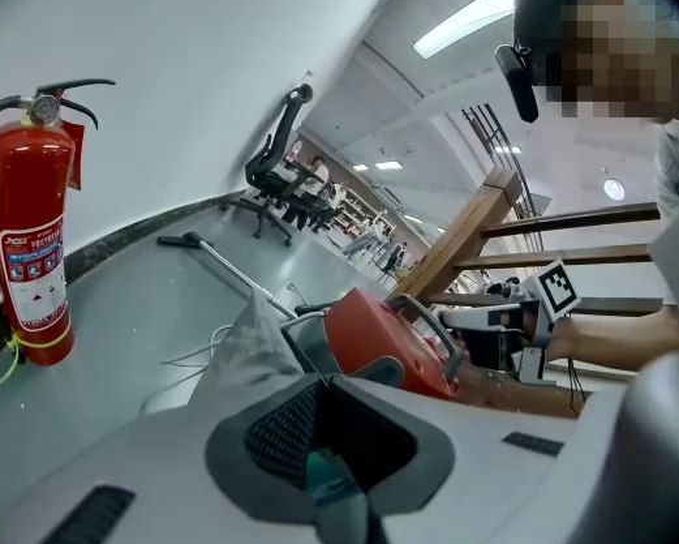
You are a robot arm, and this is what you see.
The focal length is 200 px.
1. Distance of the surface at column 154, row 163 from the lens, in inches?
about 16.1 in
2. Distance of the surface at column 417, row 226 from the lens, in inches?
about 207.5 in
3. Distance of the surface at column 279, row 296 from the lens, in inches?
about 37.4 in
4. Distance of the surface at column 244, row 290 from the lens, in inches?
about 30.3 in
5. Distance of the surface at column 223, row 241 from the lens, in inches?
about 38.7 in
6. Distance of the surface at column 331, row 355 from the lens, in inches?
about 8.1 in
